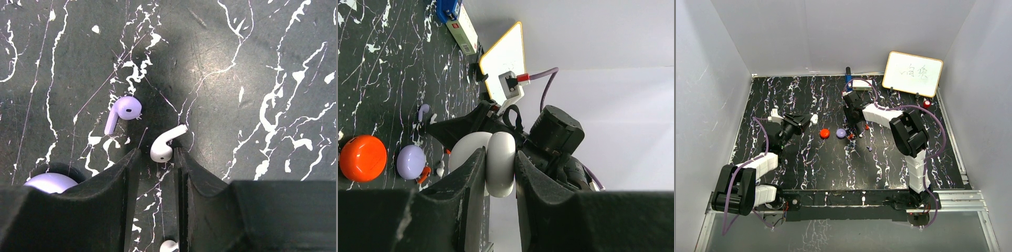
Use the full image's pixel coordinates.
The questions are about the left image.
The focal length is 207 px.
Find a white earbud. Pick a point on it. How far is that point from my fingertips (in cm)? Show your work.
Where the fingertips would meet: at (157, 151), depth ≈ 14.9 cm
White earbud: at (161, 145), depth ≈ 14.4 cm
Forward = object depth - fingertip depth = 14.4 - 14.9 = -0.5 cm
Right of the fingertips ≈ 0.3 cm
Down from the fingertips ≈ -0.4 cm
Distance = √(forward² + right² + down²) = √((-0.5)² + 0.3² + (-0.4)²) = 0.7 cm
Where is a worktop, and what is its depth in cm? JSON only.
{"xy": [262, 78], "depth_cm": 13.7}
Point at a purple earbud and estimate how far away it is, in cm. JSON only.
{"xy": [123, 111], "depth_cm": 13.1}
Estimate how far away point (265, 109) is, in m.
0.143
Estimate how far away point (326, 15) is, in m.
0.125
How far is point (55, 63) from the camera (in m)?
0.133
